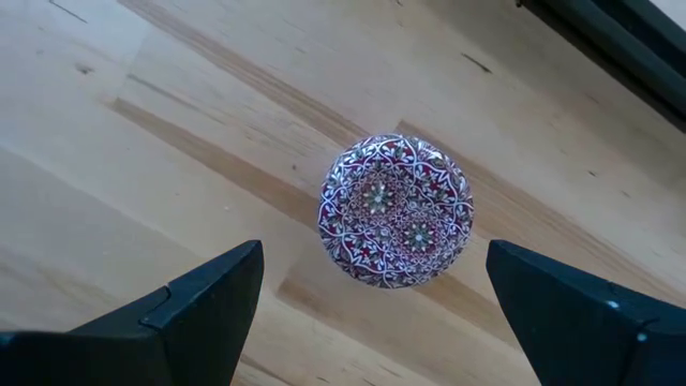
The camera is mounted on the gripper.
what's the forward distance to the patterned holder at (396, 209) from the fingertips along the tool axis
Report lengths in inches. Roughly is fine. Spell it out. One inch.
